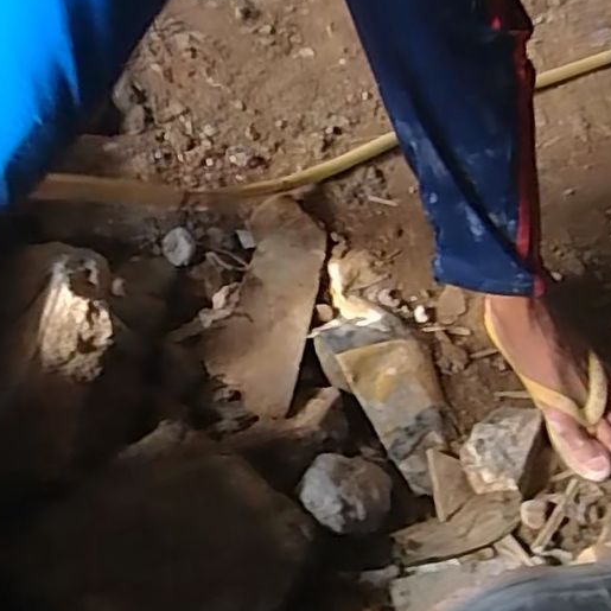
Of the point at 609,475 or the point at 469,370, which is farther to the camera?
the point at 469,370

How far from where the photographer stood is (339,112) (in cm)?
107.0

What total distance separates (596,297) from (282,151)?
1.540 feet

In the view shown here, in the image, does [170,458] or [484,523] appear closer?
[170,458]

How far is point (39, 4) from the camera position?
0.34 metres

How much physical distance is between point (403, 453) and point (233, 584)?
242 millimetres

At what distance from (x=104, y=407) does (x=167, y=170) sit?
35.9 cm

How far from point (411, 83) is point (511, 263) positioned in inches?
8.39

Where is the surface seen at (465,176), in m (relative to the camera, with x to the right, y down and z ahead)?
(0.155, -0.125, 0.690)

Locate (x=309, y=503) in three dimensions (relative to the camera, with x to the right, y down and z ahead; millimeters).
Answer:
(4, 186, 694)

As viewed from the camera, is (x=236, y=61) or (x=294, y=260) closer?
(x=294, y=260)

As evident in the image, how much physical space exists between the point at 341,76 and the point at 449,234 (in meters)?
0.47

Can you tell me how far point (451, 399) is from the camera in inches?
32.64

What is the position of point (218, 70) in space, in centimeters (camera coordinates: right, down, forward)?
(-12.6, -34.5, 107.5)

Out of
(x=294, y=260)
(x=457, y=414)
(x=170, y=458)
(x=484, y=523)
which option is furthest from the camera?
(x=294, y=260)

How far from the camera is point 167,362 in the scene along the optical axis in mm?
841

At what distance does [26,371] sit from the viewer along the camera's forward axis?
2.421ft

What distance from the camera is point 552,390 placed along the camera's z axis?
2.520 ft

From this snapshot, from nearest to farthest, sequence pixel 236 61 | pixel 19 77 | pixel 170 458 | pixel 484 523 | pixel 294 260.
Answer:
pixel 19 77, pixel 170 458, pixel 484 523, pixel 294 260, pixel 236 61

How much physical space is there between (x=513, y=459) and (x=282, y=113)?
591 mm

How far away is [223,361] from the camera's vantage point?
2.720ft

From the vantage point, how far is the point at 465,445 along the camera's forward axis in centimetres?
76.3

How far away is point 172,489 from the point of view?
646 millimetres
